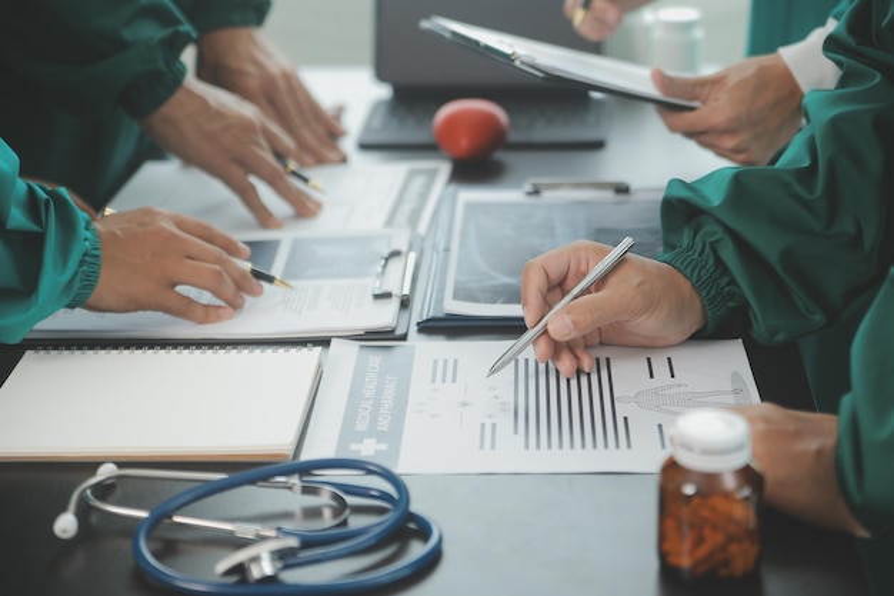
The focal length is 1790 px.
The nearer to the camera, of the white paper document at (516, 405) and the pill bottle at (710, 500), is the pill bottle.
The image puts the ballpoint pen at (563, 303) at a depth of 4.0 feet.
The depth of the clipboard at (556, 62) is 4.9 feet.
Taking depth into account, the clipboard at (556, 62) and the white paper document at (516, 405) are 1.3 feet apart.
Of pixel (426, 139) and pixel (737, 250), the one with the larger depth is pixel (426, 139).
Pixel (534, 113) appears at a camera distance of 5.6 feet.
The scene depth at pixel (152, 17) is 5.0 feet.
